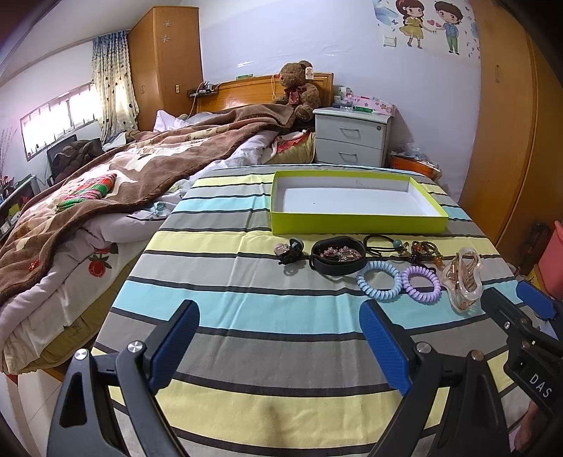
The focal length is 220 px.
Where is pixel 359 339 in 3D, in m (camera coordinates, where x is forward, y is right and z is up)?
(0.170, 0.073, -0.088)

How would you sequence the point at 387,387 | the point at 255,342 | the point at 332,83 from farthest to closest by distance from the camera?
the point at 332,83 → the point at 255,342 → the point at 387,387

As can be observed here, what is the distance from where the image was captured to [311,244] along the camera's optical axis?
0.273m

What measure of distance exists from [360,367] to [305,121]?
1.277 metres

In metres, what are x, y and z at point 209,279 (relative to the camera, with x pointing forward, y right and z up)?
(0.235, -0.079, -0.043)

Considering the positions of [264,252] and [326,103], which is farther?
[326,103]

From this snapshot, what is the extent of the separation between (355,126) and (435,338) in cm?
107.8

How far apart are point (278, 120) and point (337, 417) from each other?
1281mm

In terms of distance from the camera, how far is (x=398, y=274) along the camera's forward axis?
0.219 metres

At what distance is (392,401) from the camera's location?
0.119 metres

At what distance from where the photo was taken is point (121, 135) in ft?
5.856

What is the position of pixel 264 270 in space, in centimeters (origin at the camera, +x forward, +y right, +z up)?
(24.3, -1.5, -3.2)

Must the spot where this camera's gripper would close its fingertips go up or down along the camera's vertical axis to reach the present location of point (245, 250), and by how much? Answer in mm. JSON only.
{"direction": "up", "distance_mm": 24}

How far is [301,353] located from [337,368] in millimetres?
34

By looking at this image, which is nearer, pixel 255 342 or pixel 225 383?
pixel 225 383

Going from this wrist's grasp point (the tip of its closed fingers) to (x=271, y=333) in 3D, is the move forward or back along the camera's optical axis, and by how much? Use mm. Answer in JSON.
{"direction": "forward", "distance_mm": 52}

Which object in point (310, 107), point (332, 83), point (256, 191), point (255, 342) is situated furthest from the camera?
point (332, 83)

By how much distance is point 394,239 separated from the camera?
27.3 cm

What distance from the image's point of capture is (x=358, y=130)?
95.6cm

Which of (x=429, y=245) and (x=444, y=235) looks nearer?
(x=429, y=245)

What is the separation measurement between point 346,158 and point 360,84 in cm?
66.8

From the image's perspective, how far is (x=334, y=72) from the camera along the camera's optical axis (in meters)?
1.169

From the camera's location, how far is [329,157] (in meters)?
1.132

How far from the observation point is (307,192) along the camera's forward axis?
1.248ft

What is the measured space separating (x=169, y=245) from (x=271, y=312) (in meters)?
0.184

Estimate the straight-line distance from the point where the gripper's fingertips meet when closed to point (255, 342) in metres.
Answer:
0.073

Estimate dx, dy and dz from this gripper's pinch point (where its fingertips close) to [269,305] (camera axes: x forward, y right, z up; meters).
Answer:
(0.077, -0.008, -0.028)
